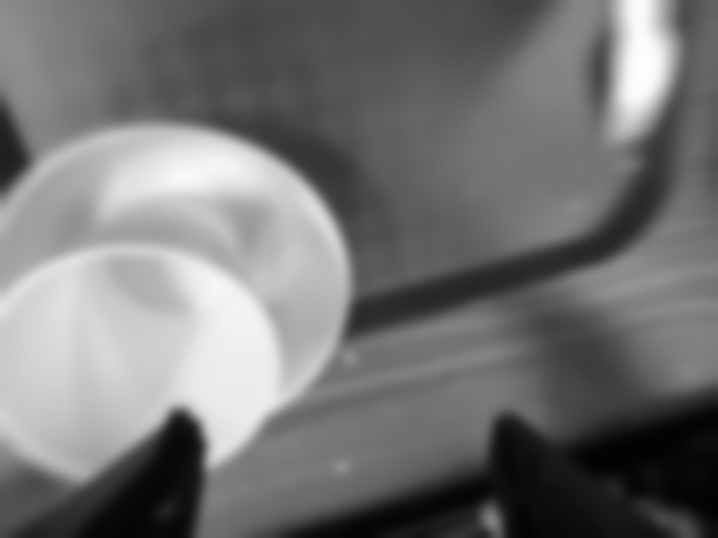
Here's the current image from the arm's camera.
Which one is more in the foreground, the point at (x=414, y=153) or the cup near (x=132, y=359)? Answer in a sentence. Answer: The point at (x=414, y=153) and the cup near (x=132, y=359) differ in depth, and the closer of them is the cup near (x=132, y=359).
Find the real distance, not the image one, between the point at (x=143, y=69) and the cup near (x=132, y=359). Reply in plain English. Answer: Straight-line distance, the point at (x=143, y=69) to the cup near (x=132, y=359): 10.7 centimeters.
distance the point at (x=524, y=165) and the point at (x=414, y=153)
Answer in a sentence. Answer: The distance from the point at (x=524, y=165) to the point at (x=414, y=153) is 5.6 centimeters.
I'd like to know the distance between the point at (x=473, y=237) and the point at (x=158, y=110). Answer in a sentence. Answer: The 3D distance between the point at (x=473, y=237) and the point at (x=158, y=110) comes to 15.2 centimeters.
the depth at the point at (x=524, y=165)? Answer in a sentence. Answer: Relative to the camera, the point at (x=524, y=165) sits at a depth of 23.3 centimeters.
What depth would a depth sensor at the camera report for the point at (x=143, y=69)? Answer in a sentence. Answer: Measured from the camera, the point at (x=143, y=69) is 17.7 centimeters away.
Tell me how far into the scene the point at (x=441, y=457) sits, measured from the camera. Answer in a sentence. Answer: In camera coordinates, the point at (x=441, y=457) has a depth of 30.2 centimeters.
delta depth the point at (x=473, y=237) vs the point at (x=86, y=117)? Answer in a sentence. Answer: The depth offset of the point at (x=473, y=237) relative to the point at (x=86, y=117) is 6.2 centimeters.
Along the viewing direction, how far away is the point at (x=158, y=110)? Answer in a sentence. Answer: In camera coordinates, the point at (x=158, y=110) has a depth of 18.3 centimeters.
